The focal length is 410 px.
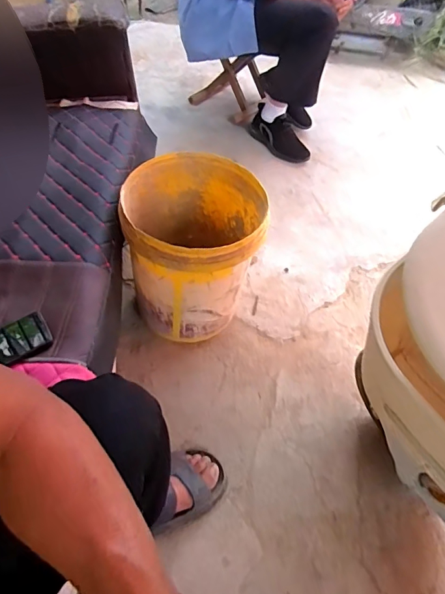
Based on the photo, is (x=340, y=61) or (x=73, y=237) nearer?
(x=73, y=237)

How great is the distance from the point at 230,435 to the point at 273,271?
1.550ft

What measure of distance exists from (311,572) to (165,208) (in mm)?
800

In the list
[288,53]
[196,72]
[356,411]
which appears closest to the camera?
[356,411]

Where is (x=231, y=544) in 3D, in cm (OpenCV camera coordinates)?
(1.2, 44.0, 82.4)

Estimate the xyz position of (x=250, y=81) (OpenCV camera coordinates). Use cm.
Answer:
(12.9, -99.3, 181.2)

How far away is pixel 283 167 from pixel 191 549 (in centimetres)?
119.3

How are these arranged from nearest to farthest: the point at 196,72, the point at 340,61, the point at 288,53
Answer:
the point at 288,53 → the point at 196,72 → the point at 340,61

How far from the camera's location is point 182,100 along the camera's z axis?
1700mm

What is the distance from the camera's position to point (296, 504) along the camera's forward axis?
0.872 m

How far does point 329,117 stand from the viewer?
5.811ft

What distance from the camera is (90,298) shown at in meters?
0.711

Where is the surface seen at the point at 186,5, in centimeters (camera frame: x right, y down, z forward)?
(-12.8, -103.8, 134.8)

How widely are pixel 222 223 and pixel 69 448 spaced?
78.3 cm

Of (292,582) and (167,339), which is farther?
(167,339)

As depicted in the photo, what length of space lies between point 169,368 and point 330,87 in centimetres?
160.5

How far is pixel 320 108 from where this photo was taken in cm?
179.4

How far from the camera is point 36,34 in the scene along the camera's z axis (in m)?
0.963

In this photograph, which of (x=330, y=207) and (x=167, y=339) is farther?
(x=330, y=207)

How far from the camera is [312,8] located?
1.169 meters

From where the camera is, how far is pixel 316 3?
116.6 centimetres

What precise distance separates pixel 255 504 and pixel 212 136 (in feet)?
4.073

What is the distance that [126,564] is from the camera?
12.57 inches
